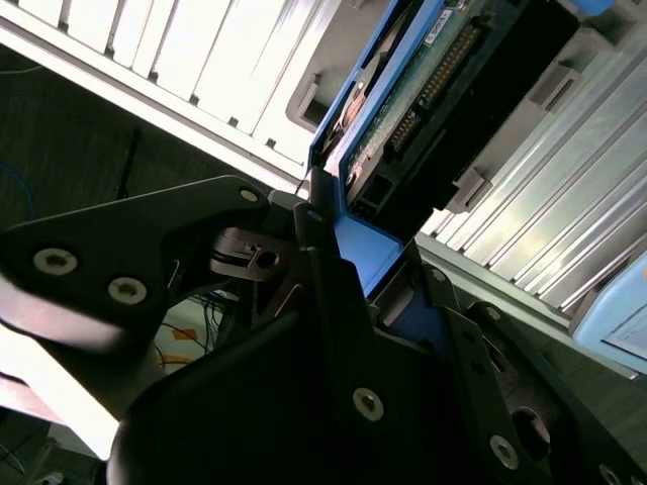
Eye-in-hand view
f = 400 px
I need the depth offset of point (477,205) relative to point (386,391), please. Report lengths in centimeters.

Point (477,205) is more remote from the camera than point (386,391) by 34.7 cm.

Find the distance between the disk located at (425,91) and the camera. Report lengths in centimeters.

Measured from the camera, the disk located at (425,91) is 11.4 cm away.

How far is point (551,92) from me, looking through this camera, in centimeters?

Relative to the camera, point (551,92) sits at a depth of 33.1 cm.

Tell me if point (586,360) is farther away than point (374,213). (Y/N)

Y

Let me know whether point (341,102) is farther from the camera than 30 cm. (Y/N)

N

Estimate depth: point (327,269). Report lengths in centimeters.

Point (327,269) sits 9.2 cm from the camera.

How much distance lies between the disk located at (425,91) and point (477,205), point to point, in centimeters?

In the real scene, the disk located at (425,91) and point (477,205) are separated by 33.1 cm, point to point.

